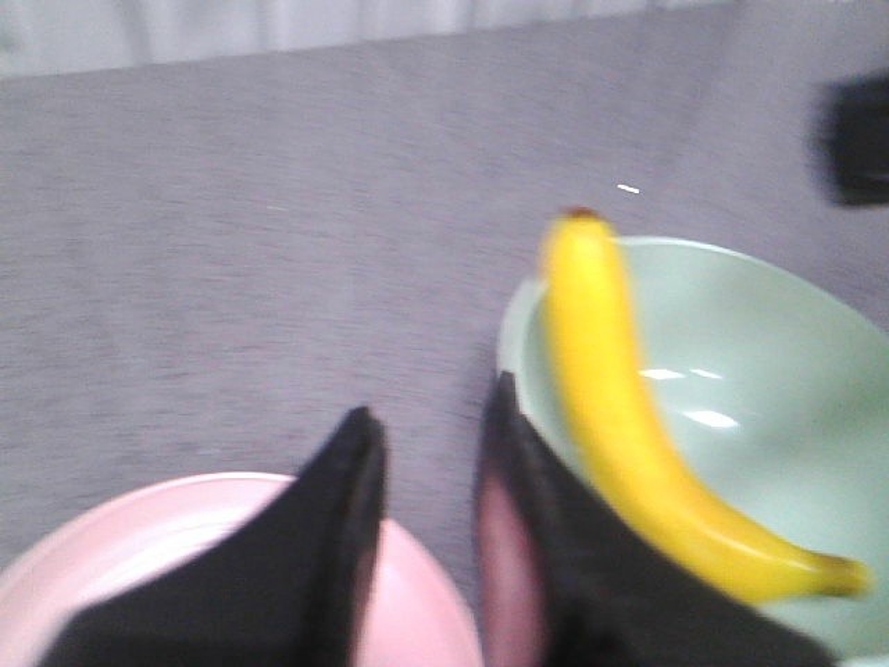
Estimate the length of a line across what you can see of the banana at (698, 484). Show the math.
Actual size: about 15.8 cm
Opposite edges: (547, 284), (783, 596)
Apparent size = sqrt((783 - 547)^2 + (596 - 284)^2) = 391 px
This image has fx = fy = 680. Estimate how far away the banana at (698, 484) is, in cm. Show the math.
Depth = focal length * actual size / apparent size = 680 * 15.8 / 391 = 27.5 cm
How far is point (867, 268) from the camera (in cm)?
51.9
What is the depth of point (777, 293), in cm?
34.2
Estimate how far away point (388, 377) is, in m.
0.38
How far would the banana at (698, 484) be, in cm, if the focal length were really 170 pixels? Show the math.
Depth = focal length * actual size / apparent size = 170 * 15.8 / 391 = 6.9 cm
